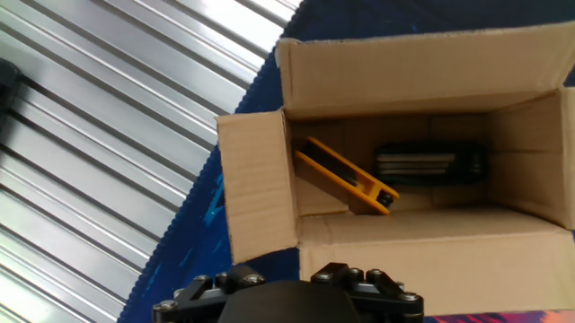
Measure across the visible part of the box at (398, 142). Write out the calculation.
Actual span ≈ 17.0 cm
Edges: (394, 36), (405, 284)
Apparent span = sqrt((405 - 394)^2 + (284 - 36)^2) = 248 px
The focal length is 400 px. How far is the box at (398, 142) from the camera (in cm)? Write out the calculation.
Depth = focal length * actual span / apparent span = 400 * 17.0 / 248 = 27.4 cm
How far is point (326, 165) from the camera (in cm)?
42.3
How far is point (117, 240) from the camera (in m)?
0.456
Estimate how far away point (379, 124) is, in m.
0.438
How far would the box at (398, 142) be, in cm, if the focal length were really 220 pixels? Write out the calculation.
Depth = focal length * actual span / apparent span = 220 * 17.0 / 248 = 15.1 cm
